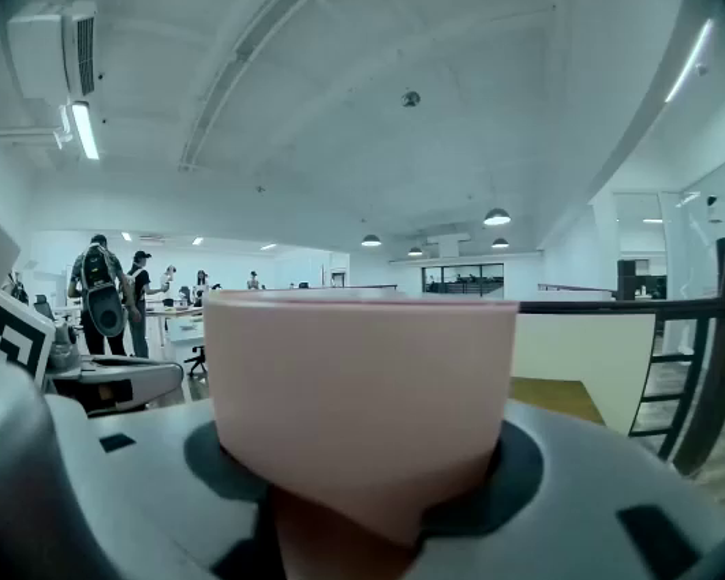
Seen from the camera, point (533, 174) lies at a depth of 10.6 ft.
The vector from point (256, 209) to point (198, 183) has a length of 4.6 ft.
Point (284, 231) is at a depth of 16.7 ft.
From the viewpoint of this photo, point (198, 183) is 10.8 ft away.
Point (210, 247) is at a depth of 19.8 ft.
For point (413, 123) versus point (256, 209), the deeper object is point (256, 209).
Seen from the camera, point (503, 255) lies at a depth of 18.0 ft.
